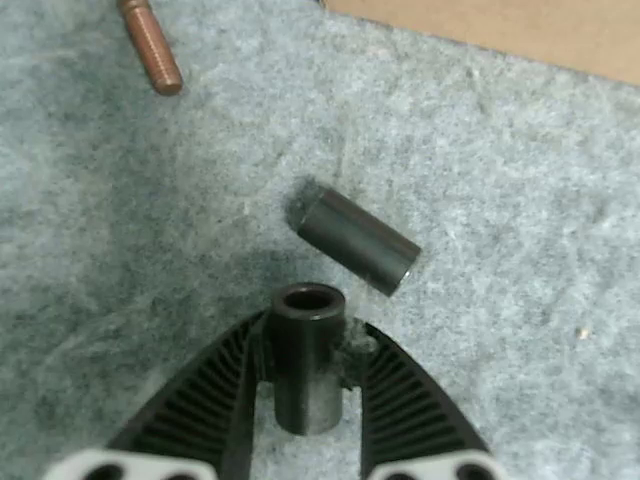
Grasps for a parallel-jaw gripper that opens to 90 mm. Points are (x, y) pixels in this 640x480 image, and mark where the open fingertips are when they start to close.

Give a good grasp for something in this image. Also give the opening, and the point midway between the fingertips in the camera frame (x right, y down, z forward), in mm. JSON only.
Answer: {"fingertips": [[318, 300], [392, 194]], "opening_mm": 40, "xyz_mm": [8, 1, 135]}

